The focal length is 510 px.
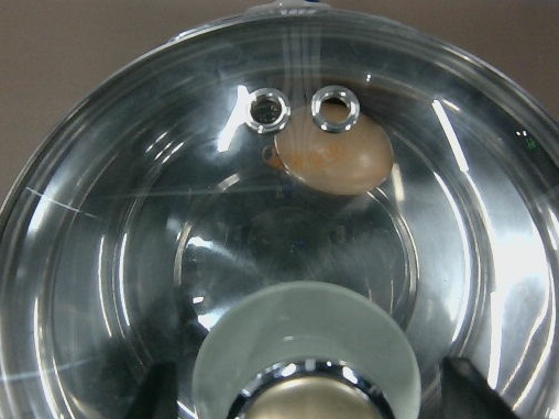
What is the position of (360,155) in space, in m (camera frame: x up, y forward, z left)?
(0.026, 0.242, -0.038)

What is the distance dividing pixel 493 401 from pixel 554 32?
0.850ft

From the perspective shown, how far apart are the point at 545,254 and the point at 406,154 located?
8.1 cm

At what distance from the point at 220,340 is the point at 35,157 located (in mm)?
94

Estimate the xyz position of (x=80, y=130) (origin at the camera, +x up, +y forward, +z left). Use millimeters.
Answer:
(29, 184, 72)

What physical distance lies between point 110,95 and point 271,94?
0.07 metres

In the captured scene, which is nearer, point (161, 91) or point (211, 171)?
point (161, 91)

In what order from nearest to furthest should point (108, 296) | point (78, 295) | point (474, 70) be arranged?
point (474, 70) < point (78, 295) < point (108, 296)

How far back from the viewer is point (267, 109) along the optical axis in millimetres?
234

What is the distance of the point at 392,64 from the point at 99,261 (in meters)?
0.16

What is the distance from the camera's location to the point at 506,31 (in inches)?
11.91

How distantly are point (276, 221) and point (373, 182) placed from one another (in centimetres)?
5.8

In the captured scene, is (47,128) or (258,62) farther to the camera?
(47,128)

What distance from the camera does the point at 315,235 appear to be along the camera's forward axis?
28.0cm

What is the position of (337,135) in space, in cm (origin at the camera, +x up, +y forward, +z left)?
(3.5, 23.9, -2.7)

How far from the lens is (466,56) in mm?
180

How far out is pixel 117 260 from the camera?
259 millimetres

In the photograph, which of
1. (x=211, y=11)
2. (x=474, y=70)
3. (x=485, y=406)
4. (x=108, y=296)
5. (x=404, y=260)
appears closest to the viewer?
(x=485, y=406)

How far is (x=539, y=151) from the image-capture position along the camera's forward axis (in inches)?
7.37

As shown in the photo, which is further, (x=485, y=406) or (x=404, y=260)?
(x=404, y=260)

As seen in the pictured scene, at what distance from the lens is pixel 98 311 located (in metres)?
0.24

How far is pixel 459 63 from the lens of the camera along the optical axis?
0.18 metres

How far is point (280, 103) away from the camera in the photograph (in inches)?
9.09
